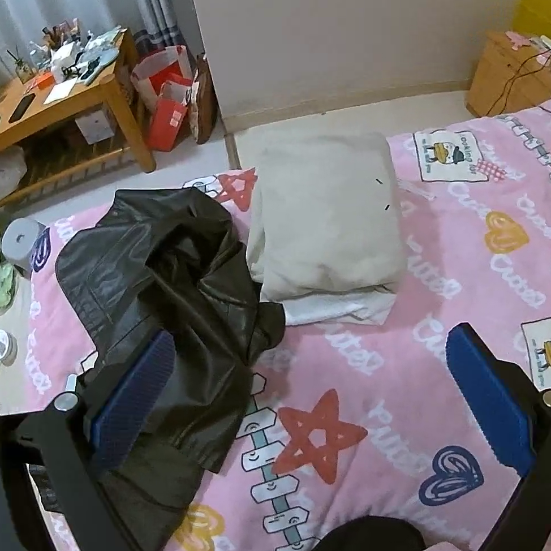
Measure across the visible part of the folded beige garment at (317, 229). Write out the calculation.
Physical size: about 26.2 cm
Edges: (249, 230), (400, 228)
Apparent size = sqrt((400 - 249)^2 + (230 - 228)^2) = 151 px
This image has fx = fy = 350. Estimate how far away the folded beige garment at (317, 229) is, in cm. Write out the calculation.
Depth = focal length * physical size / apparent size = 350 * 26.2 / 151 = 60.7 cm
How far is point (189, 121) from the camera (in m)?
1.418
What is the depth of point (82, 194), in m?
1.394
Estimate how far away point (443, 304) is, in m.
0.647
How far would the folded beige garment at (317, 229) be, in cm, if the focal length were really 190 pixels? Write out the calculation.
Depth = focal length * physical size / apparent size = 190 * 26.2 / 151 = 33.0 cm
